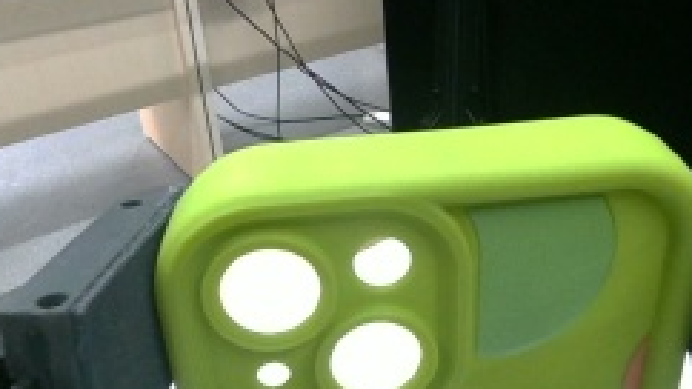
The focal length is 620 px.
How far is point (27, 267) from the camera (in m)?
1.58
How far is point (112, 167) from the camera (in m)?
2.01
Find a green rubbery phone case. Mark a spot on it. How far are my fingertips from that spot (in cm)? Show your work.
Where the fingertips would meet: pixel (431, 216), depth ≈ 11.4 cm
Green rubbery phone case: pixel (427, 284), depth ≈ 8.6 cm
Forward = object depth - fingertip depth = 8.6 - 11.4 = -2.8 cm
Right of the fingertips ≈ -0.3 cm
Down from the fingertips ≈ 0.8 cm
Straight-line distance = √(forward² + right² + down²) = √((-2.8)² + (-0.3)² + 0.8²) = 2.9 cm
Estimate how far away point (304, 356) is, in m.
0.09
